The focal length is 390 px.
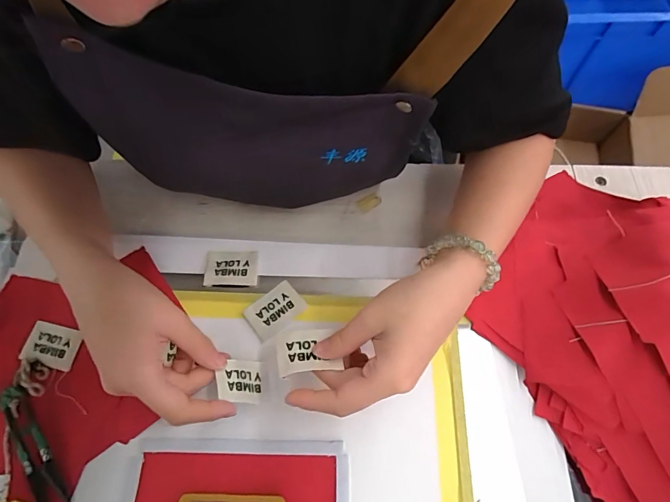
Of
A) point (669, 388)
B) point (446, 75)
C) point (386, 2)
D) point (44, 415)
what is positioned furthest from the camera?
point (44, 415)

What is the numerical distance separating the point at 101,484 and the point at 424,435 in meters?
0.255

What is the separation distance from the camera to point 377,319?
26.8 cm

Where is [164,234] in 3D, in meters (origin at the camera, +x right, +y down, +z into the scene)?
(-0.175, -0.017, 0.407)

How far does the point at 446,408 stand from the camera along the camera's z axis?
0.325 metres

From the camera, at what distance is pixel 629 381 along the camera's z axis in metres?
0.296

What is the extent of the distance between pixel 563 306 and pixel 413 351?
0.171 meters

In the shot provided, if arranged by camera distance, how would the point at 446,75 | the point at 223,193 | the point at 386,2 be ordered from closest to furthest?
the point at 386,2 → the point at 446,75 → the point at 223,193

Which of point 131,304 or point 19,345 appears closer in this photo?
point 131,304

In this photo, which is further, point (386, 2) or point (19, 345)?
point (19, 345)

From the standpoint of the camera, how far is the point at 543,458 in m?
0.313

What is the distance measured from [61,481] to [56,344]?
4.29 inches

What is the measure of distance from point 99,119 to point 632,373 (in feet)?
1.443

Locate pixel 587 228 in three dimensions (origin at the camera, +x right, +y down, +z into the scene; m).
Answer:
(0.242, -0.021, 0.378)

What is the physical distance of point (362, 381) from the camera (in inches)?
10.06

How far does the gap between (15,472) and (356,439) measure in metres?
0.265

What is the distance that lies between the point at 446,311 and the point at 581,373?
0.466 ft

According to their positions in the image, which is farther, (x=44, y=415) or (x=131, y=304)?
(x=44, y=415)

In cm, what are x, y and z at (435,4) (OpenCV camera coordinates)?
(6.0, -14.6, 23.4)

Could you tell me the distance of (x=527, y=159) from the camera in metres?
0.342

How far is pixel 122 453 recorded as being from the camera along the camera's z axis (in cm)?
31.3

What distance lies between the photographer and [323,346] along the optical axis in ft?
0.942

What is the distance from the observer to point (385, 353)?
10.12 inches
